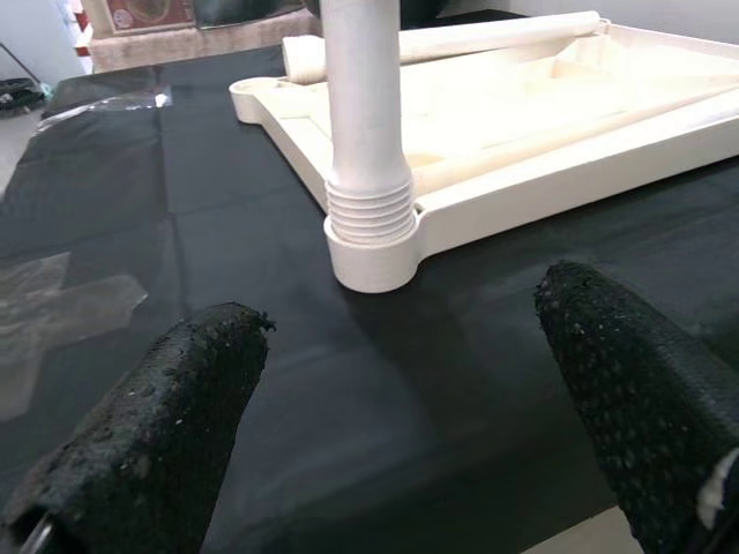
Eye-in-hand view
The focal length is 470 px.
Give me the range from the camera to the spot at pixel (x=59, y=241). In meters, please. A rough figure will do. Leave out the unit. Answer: 0.35
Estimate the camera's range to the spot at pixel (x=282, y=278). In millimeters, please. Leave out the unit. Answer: 296
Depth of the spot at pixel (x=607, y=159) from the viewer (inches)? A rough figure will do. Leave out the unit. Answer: 12
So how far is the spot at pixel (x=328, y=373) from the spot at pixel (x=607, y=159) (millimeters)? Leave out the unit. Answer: 218
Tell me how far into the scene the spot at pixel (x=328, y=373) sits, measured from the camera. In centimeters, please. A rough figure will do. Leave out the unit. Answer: 23
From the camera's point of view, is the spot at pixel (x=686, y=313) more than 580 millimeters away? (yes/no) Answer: No
